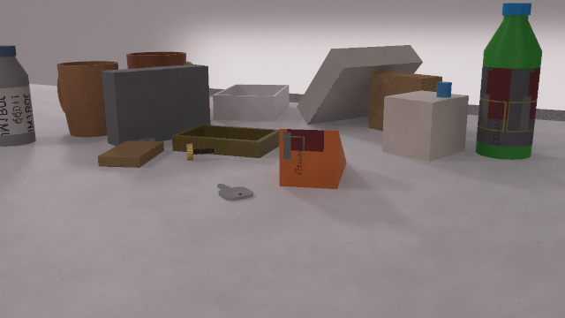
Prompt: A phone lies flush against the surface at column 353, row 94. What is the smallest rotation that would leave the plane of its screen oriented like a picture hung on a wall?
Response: roughly 42 deg

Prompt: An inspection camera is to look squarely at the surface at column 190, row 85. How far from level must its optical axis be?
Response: roughly 0 deg

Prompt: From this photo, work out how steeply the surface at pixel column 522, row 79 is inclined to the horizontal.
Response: roughly 90 deg

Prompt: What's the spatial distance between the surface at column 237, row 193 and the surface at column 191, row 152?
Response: roughly 14 centimetres

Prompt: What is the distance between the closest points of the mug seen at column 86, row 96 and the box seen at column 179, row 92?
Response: roughly 4 centimetres

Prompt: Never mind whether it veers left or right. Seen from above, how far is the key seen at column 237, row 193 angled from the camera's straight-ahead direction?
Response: roughly 32 deg

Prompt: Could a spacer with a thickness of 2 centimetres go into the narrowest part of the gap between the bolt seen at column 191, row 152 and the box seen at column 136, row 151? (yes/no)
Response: yes

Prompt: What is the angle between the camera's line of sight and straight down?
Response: roughly 76 deg

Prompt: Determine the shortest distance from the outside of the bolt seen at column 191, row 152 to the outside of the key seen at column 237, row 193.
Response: roughly 10 centimetres

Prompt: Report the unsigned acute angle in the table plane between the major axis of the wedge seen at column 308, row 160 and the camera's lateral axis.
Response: roughly 79 deg

